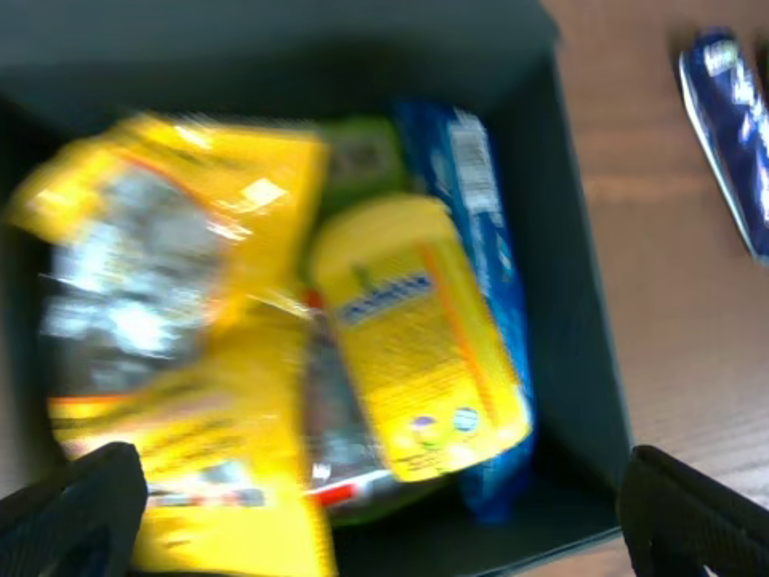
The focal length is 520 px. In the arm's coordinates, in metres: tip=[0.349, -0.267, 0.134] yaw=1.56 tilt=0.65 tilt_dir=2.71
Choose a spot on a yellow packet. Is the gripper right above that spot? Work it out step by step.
Yellow packet: pixel (210, 422)
Where the gripper would land: (312, 427)
Gap right in the picture ≈ -0.029 m
Gap up in the picture ≈ 0.002 m
Picture right, in the arm's axes = (cos(yaw), sin(yaw)) = (cos(1.56), sin(1.56)) = (0.011, 1.000)
Picture up, in the arm's axes = (-sin(yaw), cos(yaw)) = (-1.000, 0.011)
Move = gap right × picture right + gap up × picture up = -0.029 × (0.011, 1.000) + 0.002 × (-1.000, 0.011) = (-0.002, -0.029) m
New position = tip + move = (0.349, -0.267) + (-0.002, -0.029) = (0.347, -0.296) m
Distance to move = √((-0.002)² + (-0.029)²) = 0.029 m
Lined up (within 0.02 m)? 0.029 ≥ 0.02, so no
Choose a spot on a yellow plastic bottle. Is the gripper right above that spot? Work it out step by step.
Yellow plastic bottle: pixel (425, 353)
Where the gripper would land: (312, 427)
Gap right in the picture ≈ 0.034 m
Gap up in the picture ≈ 0.022 m
Picture right, in the arm's axes = (cos(yaw), sin(yaw)) = (cos(1.56), sin(1.56)) = (0.011, 1.000)
Picture up, in the arm's axes = (-sin(yaw), cos(yaw)) = (-1.000, 0.011)
Move = gap right × picture right + gap up × picture up = 0.034 × (0.011, 1.000) + 0.022 × (-1.000, 0.011) = (-0.022, 0.034) m
New position = tip + move = (0.349, -0.267) + (-0.022, 0.034) = (0.327, -0.233) m
Distance to move = √((-0.022)² + 0.034²) = 0.040 m
Lined up (within 0.02 m)? 0.040 ≥ 0.02, so no
